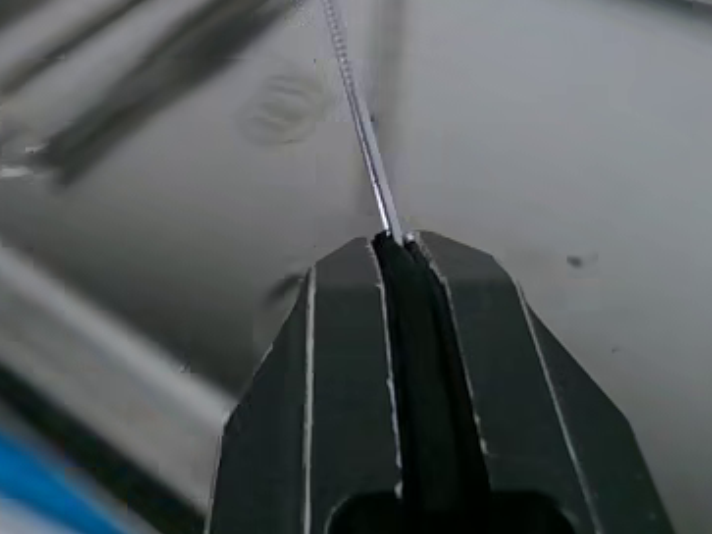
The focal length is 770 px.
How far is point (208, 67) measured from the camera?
0.216 meters

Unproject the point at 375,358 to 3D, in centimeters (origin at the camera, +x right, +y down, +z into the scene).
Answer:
(0.2, 0.8, 6.7)

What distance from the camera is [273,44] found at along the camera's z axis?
0.709 feet

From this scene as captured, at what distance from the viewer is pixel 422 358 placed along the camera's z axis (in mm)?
72

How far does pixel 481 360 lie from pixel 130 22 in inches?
7.87

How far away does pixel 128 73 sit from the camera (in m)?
0.221

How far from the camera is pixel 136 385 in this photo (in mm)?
170

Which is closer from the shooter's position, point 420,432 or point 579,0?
point 420,432

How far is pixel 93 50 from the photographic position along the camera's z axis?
227 millimetres

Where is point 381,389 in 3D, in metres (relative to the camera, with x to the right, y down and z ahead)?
(0.002, 0.010, 0.064)

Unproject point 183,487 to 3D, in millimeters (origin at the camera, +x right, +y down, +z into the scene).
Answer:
(-34, 43, 153)

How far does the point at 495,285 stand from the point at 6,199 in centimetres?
17.3

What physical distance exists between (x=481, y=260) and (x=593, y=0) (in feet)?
0.469

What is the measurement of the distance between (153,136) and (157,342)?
0.063m

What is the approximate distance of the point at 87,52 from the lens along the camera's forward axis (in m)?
0.227

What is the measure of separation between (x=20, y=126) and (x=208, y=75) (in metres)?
0.059

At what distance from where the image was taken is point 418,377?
0.231 ft

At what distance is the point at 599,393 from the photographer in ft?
0.218
